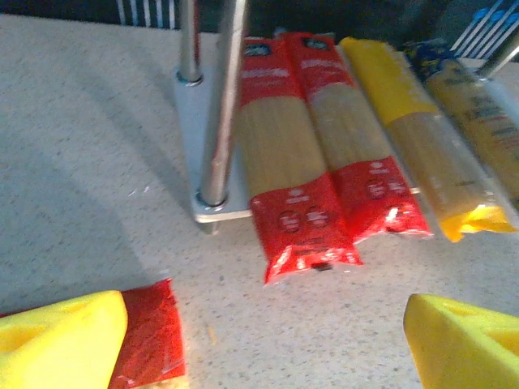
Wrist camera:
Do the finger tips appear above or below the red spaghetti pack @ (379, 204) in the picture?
Below.
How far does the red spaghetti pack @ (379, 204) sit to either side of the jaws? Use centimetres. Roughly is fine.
10 cm right.
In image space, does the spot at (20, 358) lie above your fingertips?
No.
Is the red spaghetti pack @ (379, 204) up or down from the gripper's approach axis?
Down.
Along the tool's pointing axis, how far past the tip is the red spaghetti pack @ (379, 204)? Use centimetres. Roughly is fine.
18 cm.
